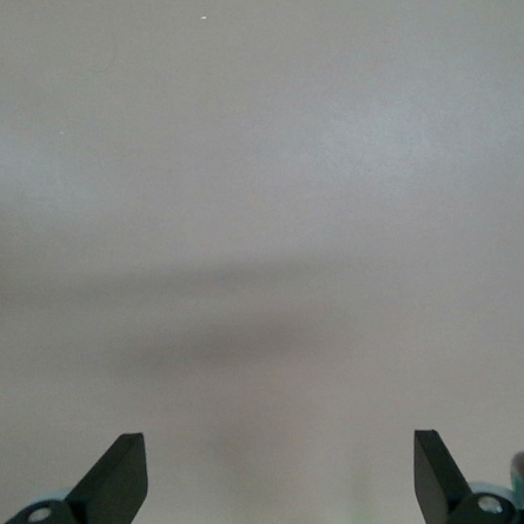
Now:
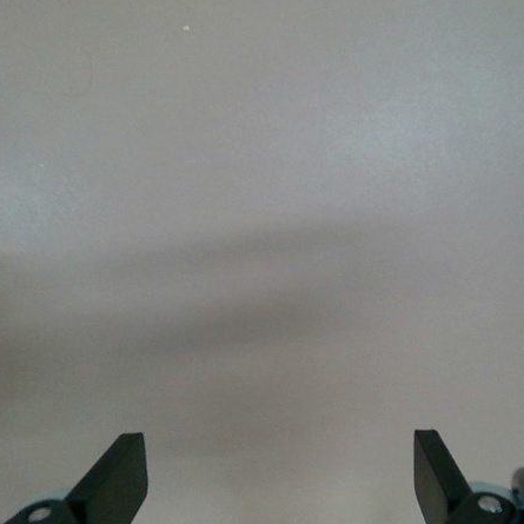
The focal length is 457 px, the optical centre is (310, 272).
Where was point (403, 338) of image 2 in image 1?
[383, 306]
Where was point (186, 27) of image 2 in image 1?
[204, 17]
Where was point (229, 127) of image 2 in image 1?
[236, 108]
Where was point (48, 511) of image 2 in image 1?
on the gripper
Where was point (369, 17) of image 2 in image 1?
[365, 20]
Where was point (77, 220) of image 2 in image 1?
[90, 185]
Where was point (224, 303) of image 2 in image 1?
[222, 268]
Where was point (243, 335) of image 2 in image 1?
[238, 298]
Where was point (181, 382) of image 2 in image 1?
[178, 341]
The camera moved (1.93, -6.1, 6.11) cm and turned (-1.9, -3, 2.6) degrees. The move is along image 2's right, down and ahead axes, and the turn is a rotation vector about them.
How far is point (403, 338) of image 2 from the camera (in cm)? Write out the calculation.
In image 1: (383, 306)
Lens distortion: small
With the camera's turn undone = (383, 306) rotated by (1.9, 3, -2.6) degrees = (409, 287)
Shift in y = 287 - 338 = -51 px
Pixels from centre = 287 - 272 = 15 px
Depth = (focal length * move down - pixels from centre * move ahead) / shift = (457 * (-6.1) - 15 * 6.11) / (-51) = (-2787.7 - 91.65) / (-51) = -2879.35 / (-51) = 56.5 cm
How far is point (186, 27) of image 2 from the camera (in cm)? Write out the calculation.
In image 1: (204, 17)
Lens distortion: small
With the camera's turn undone = (204, 17) rotated by (1.9, 3, -2.6) degrees = (215, 4)
Shift in x = 215 - 186 = 29 px
Pixels from centre = 215 - 310 = -95 px
Depth = (focal length * move right - pixels from centre * move ahead) / shift = (457 * 1.93 - (-95) * 6.11) / 29 = (882.01 - (-580.45)) / 29 = 1462.46 / 29 = 50.4 cm
